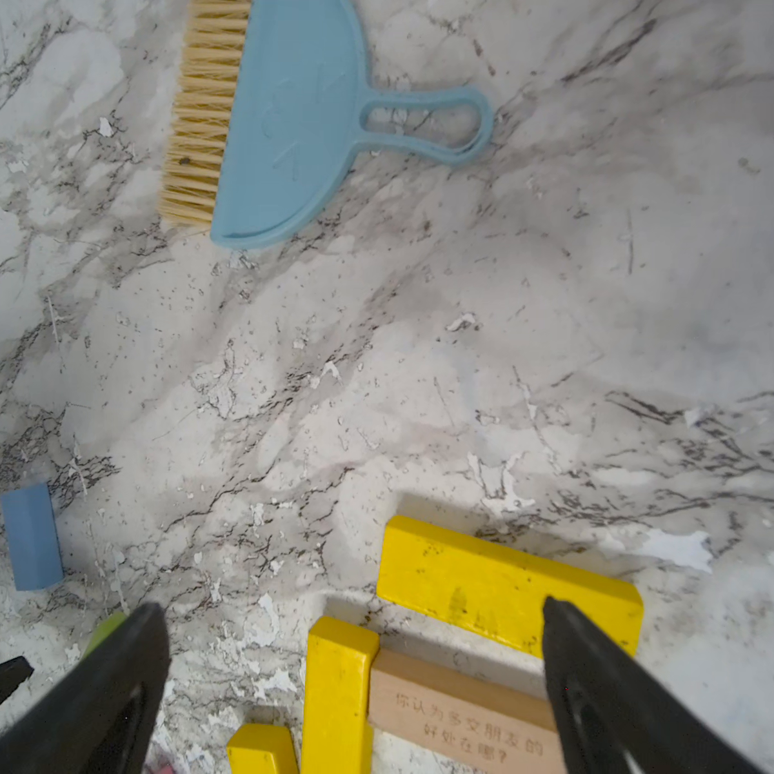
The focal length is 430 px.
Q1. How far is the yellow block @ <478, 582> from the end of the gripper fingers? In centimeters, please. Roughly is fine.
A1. The fingertips are 9 centimeters from the yellow block @ <478, 582>.

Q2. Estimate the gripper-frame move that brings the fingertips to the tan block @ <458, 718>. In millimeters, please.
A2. Measured from the fingertips in the gripper frame, the tan block @ <458, 718> lies 45 millimeters right, 99 millimeters down and 36 millimeters forward.

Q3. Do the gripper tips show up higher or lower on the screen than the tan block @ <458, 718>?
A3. The gripper tips are higher in the photo.

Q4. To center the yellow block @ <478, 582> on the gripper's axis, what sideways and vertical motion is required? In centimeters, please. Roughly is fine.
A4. To line the gripper up with the yellow block @ <478, 582> in its own frame, it should move 5 centimeters right and 5 centimeters down.

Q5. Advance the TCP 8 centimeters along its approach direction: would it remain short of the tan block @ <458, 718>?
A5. no

